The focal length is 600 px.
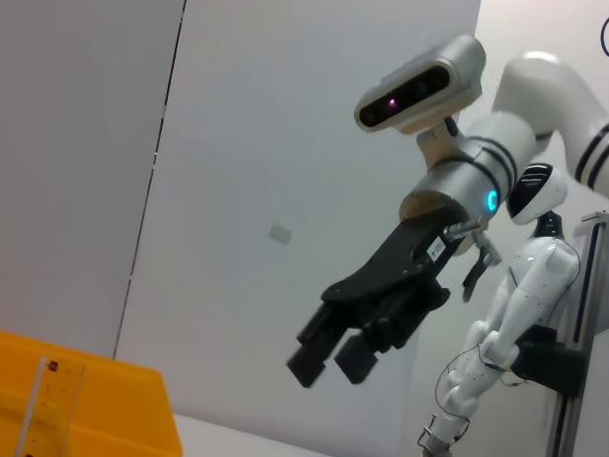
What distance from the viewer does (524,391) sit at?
231.6 centimetres

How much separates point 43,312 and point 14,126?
0.226 metres

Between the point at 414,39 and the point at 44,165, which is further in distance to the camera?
the point at 414,39

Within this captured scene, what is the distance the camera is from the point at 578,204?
240.8cm

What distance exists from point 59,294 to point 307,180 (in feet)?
1.126

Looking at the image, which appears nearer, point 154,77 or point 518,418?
point 154,77

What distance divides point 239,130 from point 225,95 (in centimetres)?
5.3

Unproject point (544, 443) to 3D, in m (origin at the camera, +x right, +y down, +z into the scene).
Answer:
(0.747, 0.672, 1.890)

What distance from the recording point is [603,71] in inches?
99.08

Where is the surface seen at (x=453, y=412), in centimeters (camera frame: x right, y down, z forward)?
(45.4, 56.1, 184.3)

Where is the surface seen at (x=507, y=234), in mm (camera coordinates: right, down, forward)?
(830, 24, 2472)

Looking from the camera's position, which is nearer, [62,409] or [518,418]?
[62,409]

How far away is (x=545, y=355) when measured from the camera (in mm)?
1875

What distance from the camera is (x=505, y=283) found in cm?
206.8

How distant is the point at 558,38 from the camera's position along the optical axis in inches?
100.49

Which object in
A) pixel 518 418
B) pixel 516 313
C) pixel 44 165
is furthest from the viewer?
pixel 518 418

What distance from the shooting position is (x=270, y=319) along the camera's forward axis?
31.62 inches

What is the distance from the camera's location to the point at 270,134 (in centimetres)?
81.6

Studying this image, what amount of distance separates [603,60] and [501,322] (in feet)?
4.217

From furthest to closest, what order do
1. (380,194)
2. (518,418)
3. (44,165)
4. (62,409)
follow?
(518,418), (380,194), (44,165), (62,409)

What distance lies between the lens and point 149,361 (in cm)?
82.3

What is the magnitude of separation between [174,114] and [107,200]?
0.523 feet

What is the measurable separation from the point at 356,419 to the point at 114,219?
407 millimetres
